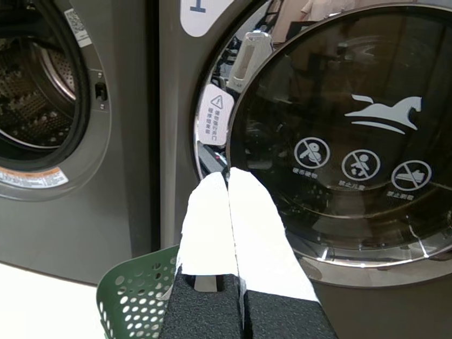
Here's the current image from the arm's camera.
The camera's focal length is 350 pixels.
[INFO] the white warning sticker at column 216, row 100 measured width: 0.050 m
[INFO] physical length of the white warning sticker at column 216, row 100: 0.094 m
[INFO] foreground pick, the white warning sticker at column 216, row 100 vs the laundry basket at column 135, row 284: the white warning sticker
[INFO] dist the laundry basket at column 135, row 284 to the white warning sticker at column 216, row 100: 0.402 m
